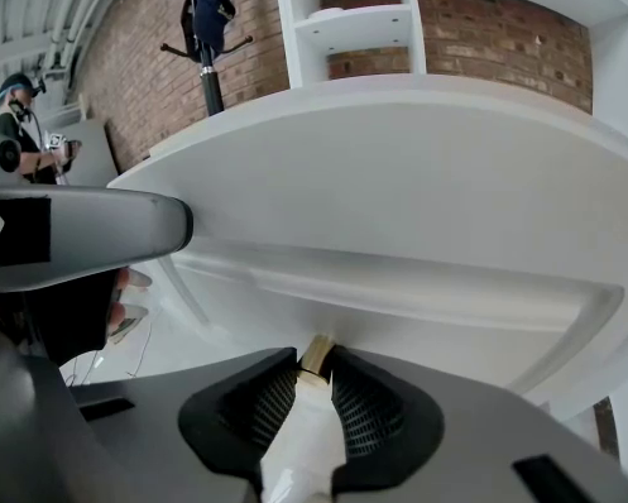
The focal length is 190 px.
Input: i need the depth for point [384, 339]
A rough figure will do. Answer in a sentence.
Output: It's roughly 81 mm from the lens.
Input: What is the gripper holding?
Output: A white object with a tan tip
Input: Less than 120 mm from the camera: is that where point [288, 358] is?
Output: Yes
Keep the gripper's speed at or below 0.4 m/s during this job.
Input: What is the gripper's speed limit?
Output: The gripper's speed limit is 0.4 m/s.
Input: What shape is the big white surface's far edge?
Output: Curved
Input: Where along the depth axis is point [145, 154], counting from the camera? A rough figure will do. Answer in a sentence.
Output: That's 1118 mm.
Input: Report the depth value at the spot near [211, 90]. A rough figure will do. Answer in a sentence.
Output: It's roughly 412 mm from the lens.
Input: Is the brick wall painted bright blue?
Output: No, it's reddish-brown
